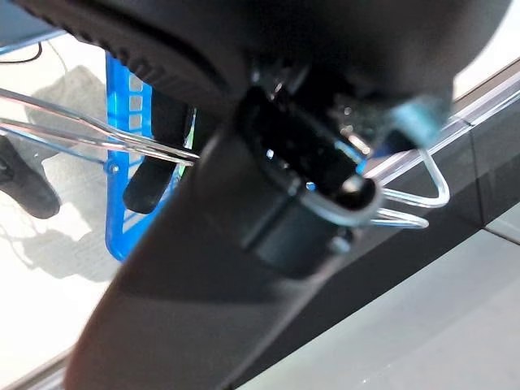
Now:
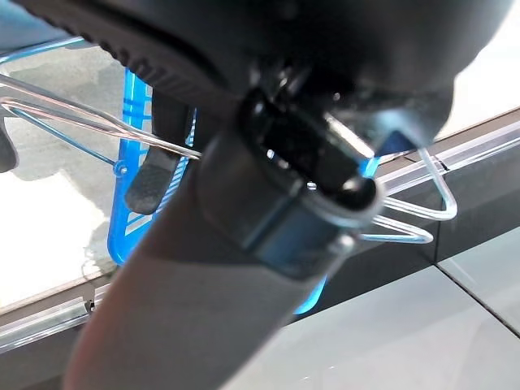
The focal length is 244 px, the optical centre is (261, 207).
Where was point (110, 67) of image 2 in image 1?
hidden
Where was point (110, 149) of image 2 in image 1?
hidden
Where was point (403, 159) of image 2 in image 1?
hidden
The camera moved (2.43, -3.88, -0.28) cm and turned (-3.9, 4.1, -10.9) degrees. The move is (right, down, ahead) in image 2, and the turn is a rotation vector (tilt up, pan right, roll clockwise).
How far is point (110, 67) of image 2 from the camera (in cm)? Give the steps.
Match in image 1: hidden, so can't triangulate
Depth ≈ 39.7 cm
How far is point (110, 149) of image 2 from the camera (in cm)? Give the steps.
Match in image 1: hidden, so can't triangulate
Depth ≈ 44.5 cm
